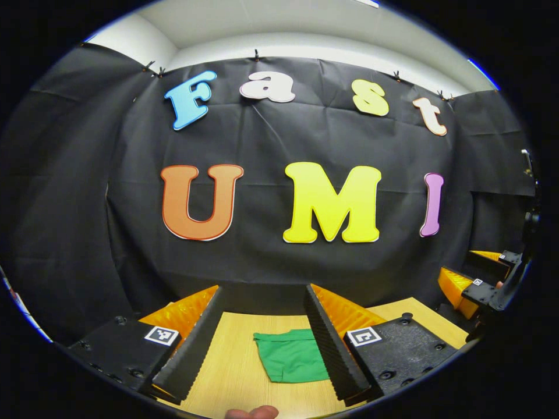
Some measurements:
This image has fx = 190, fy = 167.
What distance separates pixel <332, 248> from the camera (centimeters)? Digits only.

58.1

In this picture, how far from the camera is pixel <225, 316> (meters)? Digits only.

0.552

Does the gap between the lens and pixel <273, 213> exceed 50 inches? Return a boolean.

False

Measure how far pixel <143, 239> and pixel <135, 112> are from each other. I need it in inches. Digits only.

24.8

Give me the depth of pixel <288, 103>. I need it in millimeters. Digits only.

603

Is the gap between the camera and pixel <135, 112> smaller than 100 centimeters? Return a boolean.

True

